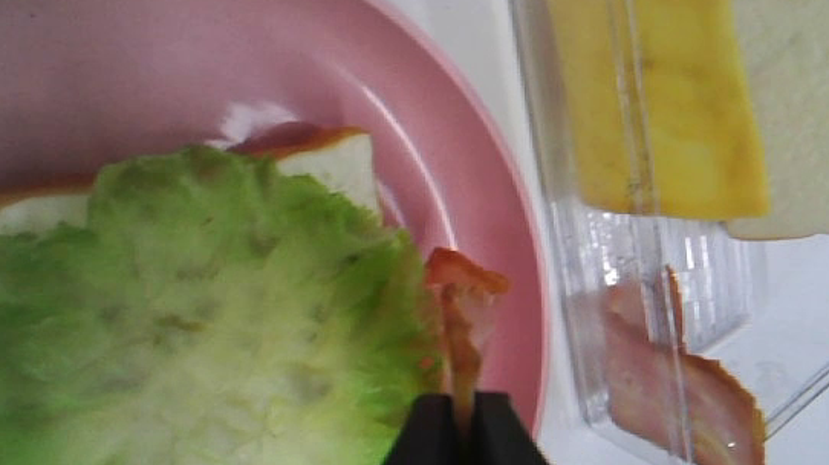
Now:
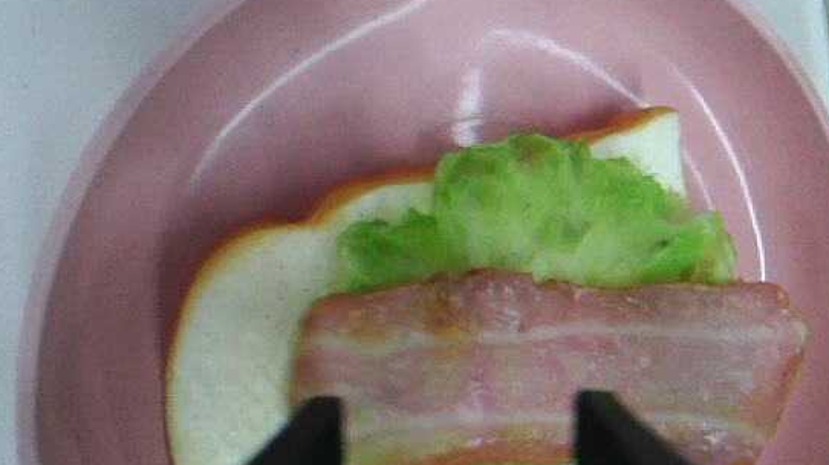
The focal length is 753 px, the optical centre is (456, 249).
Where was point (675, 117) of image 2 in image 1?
[366, 138]
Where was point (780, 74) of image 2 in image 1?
[462, 103]
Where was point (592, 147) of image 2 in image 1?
[280, 163]
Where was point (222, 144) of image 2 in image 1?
out of view
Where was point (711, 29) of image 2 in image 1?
[399, 58]
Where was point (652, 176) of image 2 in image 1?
[341, 194]
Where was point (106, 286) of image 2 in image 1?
out of view
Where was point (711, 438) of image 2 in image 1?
hidden
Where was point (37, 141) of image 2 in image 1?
out of view
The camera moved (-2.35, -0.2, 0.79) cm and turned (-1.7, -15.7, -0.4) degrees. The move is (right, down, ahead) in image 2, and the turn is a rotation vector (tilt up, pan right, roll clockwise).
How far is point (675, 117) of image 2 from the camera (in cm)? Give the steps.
In image 1: (366, 138)
Lens distortion: small
Without the rotation = (366, 138) rotated by (1.7, 15.7, 0.4) degrees = (575, 114)
Disparity in x = 575 - 675 = -100 px
Pixels from centre = 575 - 456 = 119 px
Depth = (focal length · move right - pixels from centre · move ahead) / disparity = (753 · (-2.35) - 119 · 0.79) / (-100) = (-1769.55 - 94.01) / (-100) = -1863.56 / (-100) = 18.6 cm
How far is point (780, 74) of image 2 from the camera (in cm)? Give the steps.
In image 1: (462, 103)
Lens distortion: small
Without the rotation = (462, 103) rotated by (1.7, 15.7, 0.4) degrees = (676, 74)
Disparity in x = 676 - 780 = -104 px
Pixels from centre = 676 - 456 = 220 px
Depth = (focal length · move right - pixels from centre · move ahead) / disparity = (753 · (-2.35) - 220 · 0.79) / (-104) = (-1769.55 - 173.8) / (-104) = -1943.35 / (-104) = 18.7 cm
